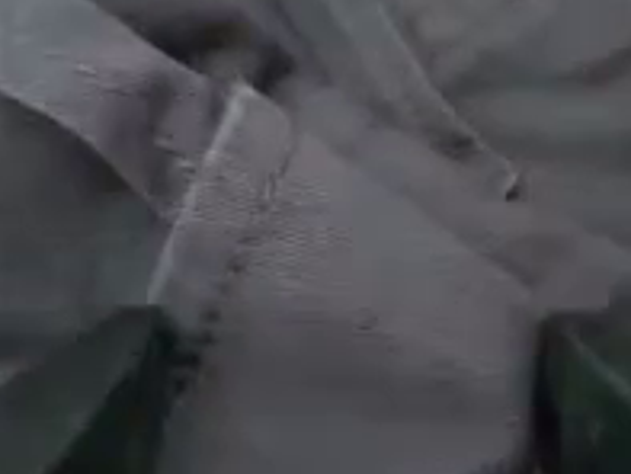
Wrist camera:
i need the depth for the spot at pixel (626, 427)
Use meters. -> It's about 0.086 m away.
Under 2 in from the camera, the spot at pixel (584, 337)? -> no
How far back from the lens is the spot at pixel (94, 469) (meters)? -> Maybe 0.076 m.
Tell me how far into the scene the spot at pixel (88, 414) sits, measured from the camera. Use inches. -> Depth: 3.0 in.
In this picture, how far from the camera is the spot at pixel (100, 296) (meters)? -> Looks like 0.120 m.
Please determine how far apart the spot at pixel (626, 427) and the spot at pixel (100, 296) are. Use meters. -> Somewhere around 0.061 m.
